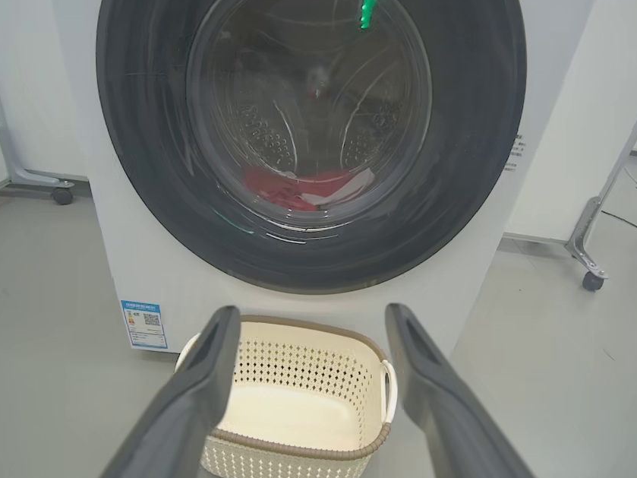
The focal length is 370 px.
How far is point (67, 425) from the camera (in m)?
0.54
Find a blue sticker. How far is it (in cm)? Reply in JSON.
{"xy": [143, 313], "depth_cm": 59.9}
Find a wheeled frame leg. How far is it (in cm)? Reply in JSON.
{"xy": [595, 277], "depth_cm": 104.2}
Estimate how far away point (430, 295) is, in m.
0.56
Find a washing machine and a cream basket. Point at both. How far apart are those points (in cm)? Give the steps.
Washing machine: at (311, 115), depth ≈ 48.5 cm
Cream basket: at (301, 431), depth ≈ 57.2 cm
Gap across the image ≈ 45.1 cm
Depth gap = 57.2 - 48.5 = 8.7 cm
Straight-line distance = sqrt(gap across the image^2 + depth gap^2) = sqrt(45.1^2 + 8.7^2) = 45.9 cm
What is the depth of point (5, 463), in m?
0.48
